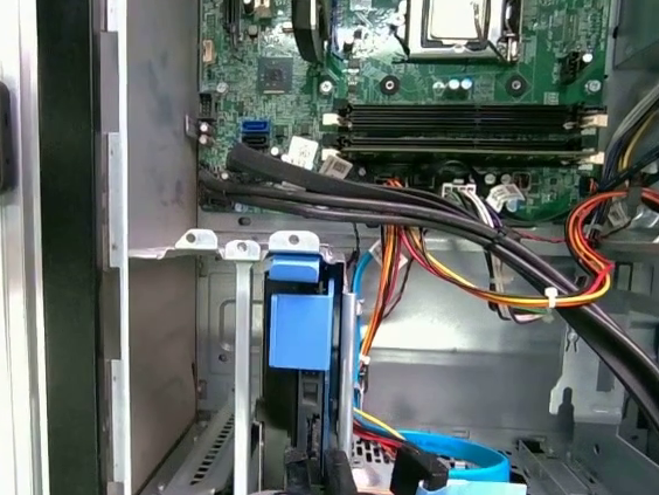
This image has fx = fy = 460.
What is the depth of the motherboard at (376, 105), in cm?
27.6
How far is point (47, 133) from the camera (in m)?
0.146
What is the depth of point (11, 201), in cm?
33.6
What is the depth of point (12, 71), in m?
0.326
